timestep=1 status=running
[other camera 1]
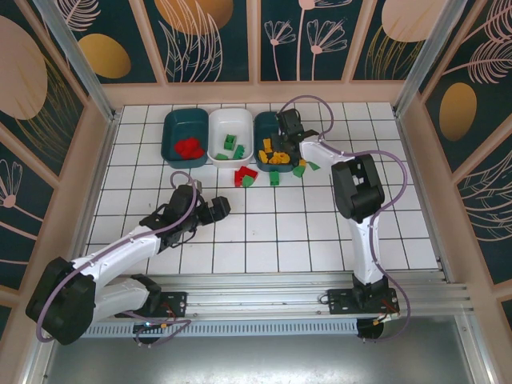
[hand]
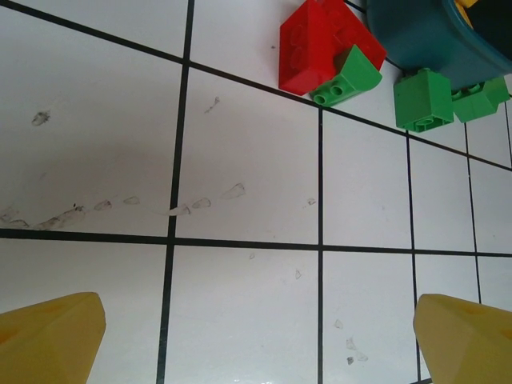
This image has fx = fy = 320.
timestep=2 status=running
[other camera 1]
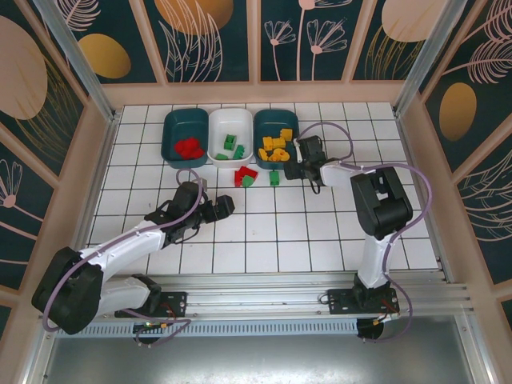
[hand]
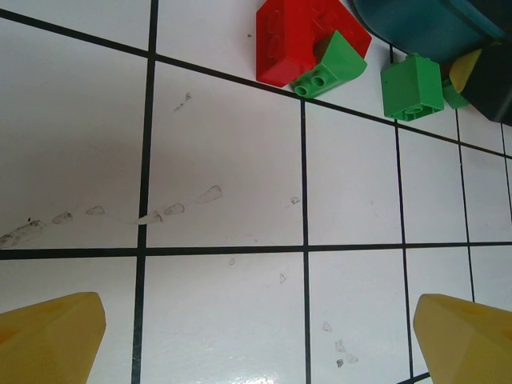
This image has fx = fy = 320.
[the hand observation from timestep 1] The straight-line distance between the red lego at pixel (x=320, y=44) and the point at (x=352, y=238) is 131 millimeters.
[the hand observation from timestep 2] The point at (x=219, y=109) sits 180 millimeters from the camera.
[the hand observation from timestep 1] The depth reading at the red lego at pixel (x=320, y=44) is 190 millimeters.
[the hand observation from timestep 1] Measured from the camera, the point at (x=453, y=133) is 315 millimeters away.
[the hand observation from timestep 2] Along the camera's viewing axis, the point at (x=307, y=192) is 206 millimeters out.
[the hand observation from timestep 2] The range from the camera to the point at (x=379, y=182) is 243 millimeters.
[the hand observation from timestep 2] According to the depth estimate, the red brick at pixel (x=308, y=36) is 179 millimeters from the camera.
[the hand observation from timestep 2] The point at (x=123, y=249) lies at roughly 146 millimeters from the camera.
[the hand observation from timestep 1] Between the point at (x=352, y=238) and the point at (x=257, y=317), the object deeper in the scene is the point at (x=352, y=238).
